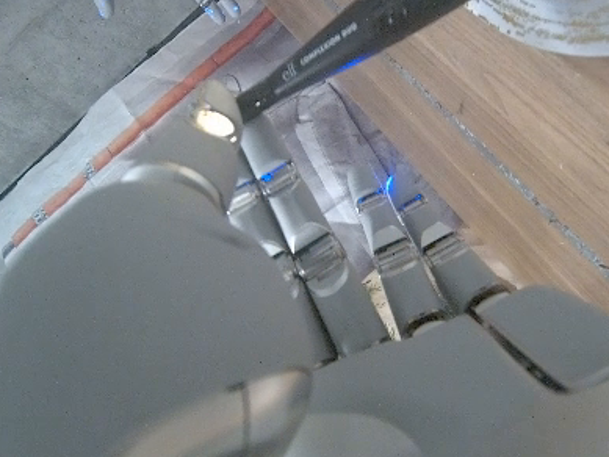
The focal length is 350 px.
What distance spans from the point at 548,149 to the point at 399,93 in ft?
0.796

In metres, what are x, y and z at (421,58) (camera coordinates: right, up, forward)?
(0.118, 0.154, 0.344)

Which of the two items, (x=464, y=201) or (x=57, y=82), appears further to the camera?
(x=57, y=82)

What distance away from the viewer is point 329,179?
0.702 meters

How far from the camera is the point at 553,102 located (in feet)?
0.714

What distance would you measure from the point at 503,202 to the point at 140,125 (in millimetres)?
810

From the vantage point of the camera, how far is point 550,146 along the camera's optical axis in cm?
24.8

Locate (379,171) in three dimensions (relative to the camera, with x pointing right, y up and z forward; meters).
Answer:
(0.148, 0.100, 0.670)

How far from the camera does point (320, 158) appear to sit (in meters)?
0.714

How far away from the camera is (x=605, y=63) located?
0.167 meters

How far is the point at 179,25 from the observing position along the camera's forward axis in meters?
0.943

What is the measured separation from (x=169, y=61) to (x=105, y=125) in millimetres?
205

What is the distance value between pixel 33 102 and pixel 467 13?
3.187ft

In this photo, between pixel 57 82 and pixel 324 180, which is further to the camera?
pixel 57 82

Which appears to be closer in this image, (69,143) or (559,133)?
(559,133)

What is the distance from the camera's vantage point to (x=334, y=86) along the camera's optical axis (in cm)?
74.4

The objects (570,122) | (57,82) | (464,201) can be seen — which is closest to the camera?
(570,122)

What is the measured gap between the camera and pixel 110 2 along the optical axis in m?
0.396

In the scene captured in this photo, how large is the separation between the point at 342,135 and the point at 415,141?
20.9cm

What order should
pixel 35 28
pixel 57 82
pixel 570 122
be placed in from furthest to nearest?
pixel 57 82 > pixel 35 28 > pixel 570 122

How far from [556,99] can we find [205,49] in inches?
32.57

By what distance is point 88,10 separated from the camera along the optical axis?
839 millimetres

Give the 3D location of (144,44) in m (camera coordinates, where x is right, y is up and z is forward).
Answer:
(-0.366, 0.397, 0.941)
